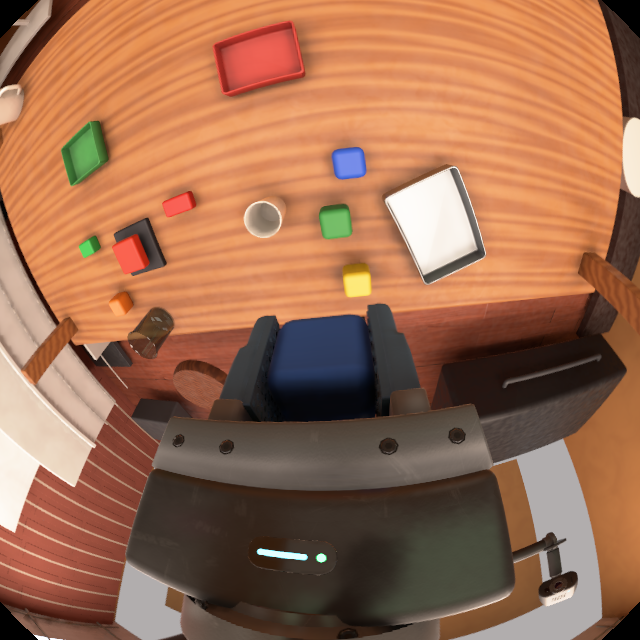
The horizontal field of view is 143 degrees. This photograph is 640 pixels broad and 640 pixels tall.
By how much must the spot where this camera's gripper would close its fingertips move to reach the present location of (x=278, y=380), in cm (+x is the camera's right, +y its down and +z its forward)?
(-1.9, 1.3, -3.8)

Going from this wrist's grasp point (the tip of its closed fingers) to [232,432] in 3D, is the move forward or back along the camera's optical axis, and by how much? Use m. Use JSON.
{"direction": "back", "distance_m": 0.065}

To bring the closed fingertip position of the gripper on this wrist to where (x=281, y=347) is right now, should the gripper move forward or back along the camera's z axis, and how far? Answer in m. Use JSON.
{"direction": "back", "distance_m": 0.026}

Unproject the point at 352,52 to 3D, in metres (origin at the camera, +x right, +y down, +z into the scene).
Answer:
(0.043, -0.354, 0.205)

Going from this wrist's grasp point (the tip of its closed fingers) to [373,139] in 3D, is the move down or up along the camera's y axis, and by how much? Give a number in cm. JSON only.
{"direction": "up", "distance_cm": 25.7}

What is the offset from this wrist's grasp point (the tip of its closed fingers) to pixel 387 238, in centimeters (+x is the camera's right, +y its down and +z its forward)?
(10.2, -13.7, 24.6)

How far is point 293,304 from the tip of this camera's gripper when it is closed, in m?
0.340

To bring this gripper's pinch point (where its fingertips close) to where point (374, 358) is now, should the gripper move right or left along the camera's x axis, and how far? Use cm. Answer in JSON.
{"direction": "right", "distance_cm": 1.8}

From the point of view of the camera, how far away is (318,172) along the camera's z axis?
12.66 inches

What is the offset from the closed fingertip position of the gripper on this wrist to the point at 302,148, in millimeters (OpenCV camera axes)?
(-28, -247, 169)

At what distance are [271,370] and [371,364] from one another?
0.126 feet

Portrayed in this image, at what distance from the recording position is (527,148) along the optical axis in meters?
0.248

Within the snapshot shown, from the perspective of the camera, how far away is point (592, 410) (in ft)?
3.571

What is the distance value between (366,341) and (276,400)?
1.71 inches

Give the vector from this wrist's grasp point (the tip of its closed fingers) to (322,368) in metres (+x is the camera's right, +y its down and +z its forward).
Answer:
(-0.002, 0.008, -0.039)

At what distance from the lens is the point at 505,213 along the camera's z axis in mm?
324

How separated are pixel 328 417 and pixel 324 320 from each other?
0.138ft

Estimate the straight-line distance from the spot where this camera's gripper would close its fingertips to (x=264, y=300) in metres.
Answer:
0.350

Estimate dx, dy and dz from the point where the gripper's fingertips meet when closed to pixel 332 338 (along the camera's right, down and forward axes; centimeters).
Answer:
(0.2, -0.2, -2.7)

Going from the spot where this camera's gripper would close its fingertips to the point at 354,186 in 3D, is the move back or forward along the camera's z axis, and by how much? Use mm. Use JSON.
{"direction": "forward", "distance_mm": 200}
